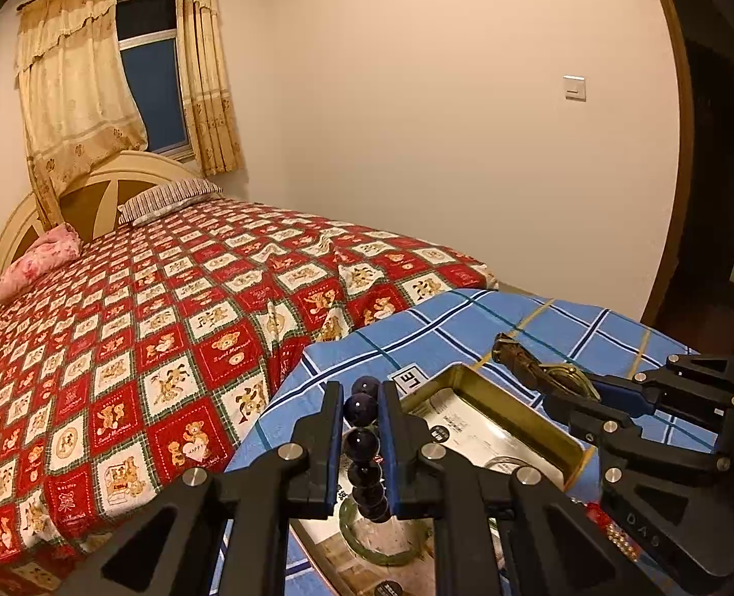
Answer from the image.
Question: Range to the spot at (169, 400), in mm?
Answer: approx. 310 millimetres

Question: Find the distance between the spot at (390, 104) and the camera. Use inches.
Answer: approx. 55.7 inches

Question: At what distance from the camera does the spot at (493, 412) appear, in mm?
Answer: approx. 262 millimetres

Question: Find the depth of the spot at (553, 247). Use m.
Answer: approx. 1.166 metres

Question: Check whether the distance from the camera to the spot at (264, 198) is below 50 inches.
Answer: no

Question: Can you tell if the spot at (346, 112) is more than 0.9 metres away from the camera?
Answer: yes

